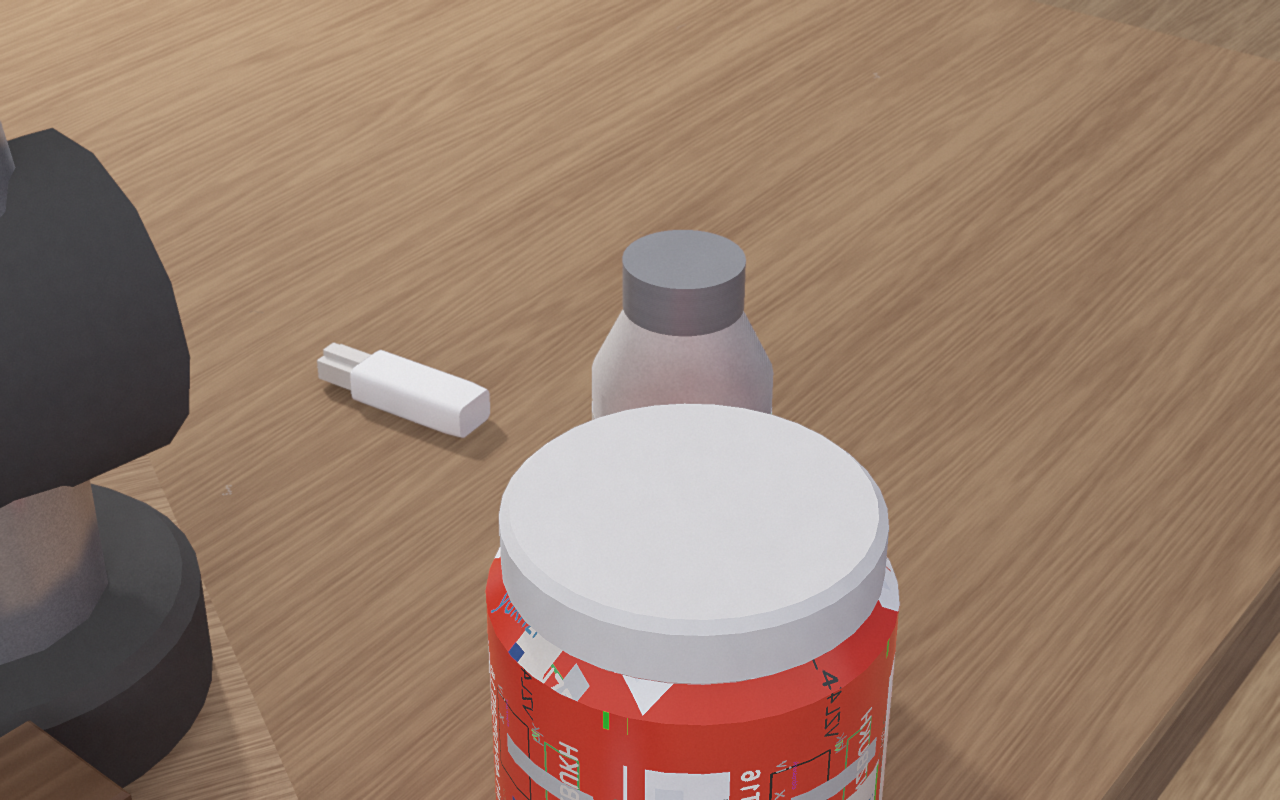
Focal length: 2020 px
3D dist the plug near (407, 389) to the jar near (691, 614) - 27 centimetres
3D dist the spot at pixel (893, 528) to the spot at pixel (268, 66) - 40 centimetres
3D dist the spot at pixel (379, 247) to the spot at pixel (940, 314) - 20 centimetres
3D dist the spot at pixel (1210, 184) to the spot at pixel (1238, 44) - 221 centimetres
